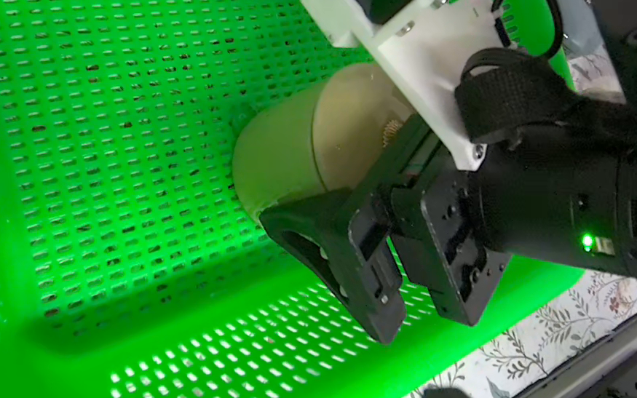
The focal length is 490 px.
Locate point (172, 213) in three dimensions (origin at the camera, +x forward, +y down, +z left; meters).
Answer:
(0.263, 0.007, 0.082)

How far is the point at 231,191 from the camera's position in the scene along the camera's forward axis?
287 millimetres

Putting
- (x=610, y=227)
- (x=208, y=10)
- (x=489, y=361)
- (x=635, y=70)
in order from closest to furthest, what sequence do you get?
(x=635, y=70) < (x=610, y=227) < (x=208, y=10) < (x=489, y=361)

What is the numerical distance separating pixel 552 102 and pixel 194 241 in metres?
0.18

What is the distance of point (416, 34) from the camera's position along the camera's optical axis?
0.569 feet

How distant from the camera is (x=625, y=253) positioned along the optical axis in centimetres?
17.6

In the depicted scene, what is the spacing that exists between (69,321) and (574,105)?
0.23 m

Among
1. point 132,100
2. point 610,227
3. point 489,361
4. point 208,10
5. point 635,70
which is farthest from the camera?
point 489,361

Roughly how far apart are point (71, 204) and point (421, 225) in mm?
167

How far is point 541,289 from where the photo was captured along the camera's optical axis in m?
0.29

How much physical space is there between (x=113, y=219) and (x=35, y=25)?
104 mm

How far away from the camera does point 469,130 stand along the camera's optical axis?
0.577 ft

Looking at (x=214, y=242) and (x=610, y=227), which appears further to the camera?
(x=214, y=242)

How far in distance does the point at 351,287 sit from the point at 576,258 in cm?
7.4

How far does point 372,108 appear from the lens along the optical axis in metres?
0.23

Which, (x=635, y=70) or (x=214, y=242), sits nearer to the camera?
(x=635, y=70)

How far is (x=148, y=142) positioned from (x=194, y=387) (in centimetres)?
12.1

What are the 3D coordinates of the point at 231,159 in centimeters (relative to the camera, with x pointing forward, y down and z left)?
(28.9, -2.2, 5.4)

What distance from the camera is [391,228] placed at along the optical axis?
0.20 metres

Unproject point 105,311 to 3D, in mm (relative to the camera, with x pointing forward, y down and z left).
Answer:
(238, 53, 109)

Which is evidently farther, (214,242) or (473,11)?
(214,242)

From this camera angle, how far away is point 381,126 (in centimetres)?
22.7

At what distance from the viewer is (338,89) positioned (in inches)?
9.01
